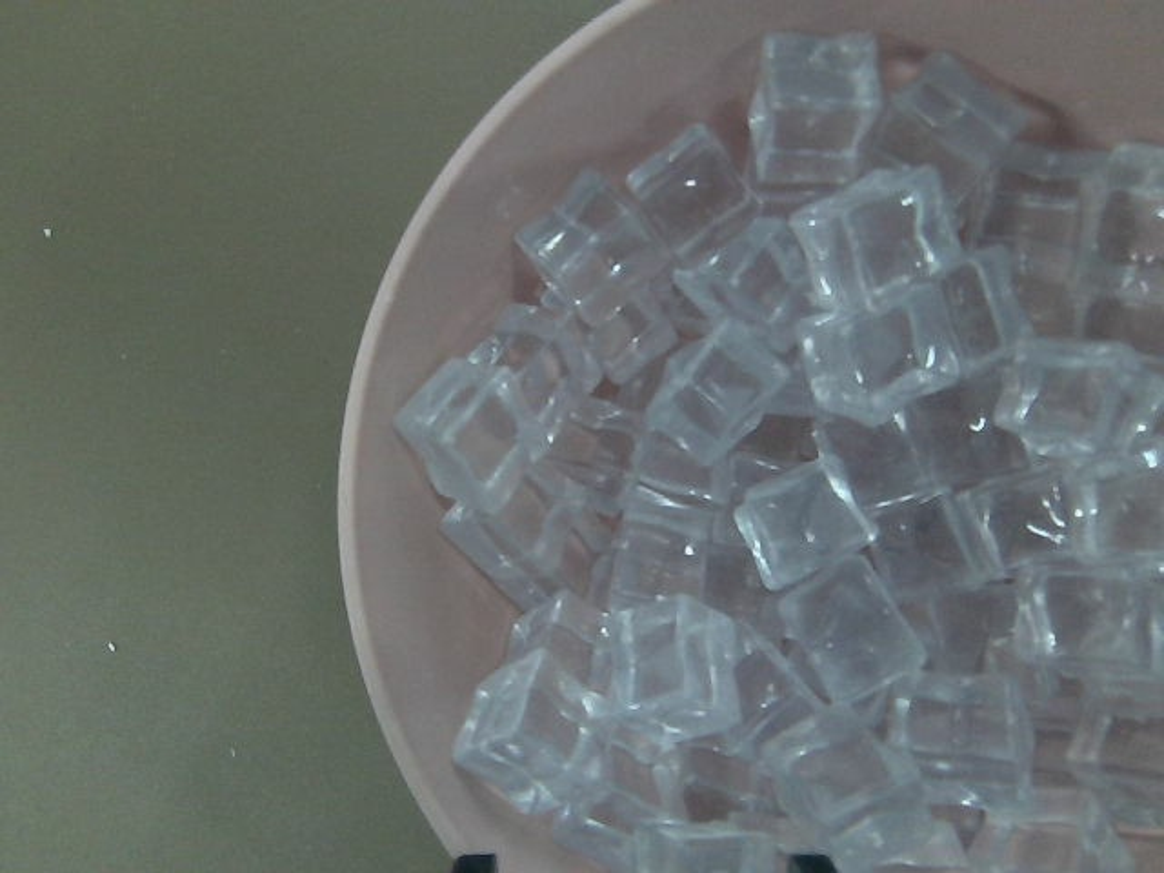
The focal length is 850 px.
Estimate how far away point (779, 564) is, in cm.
18.2
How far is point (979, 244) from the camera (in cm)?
17.5
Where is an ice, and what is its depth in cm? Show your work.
Pixel: (797, 522)
Opposite edges: (750, 546), (849, 497)
Span in pixels = √((849 − 750)² + (546 − 497)²) = 110 px
True span ≈ 2.4 cm
Distance from the camera = focal length × true span ÷ span in pixels = 850 × 2.4 ÷ 110 = 18.5 cm
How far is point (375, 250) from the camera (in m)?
0.277
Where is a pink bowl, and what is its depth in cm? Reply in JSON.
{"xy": [652, 68], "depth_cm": 16.6}
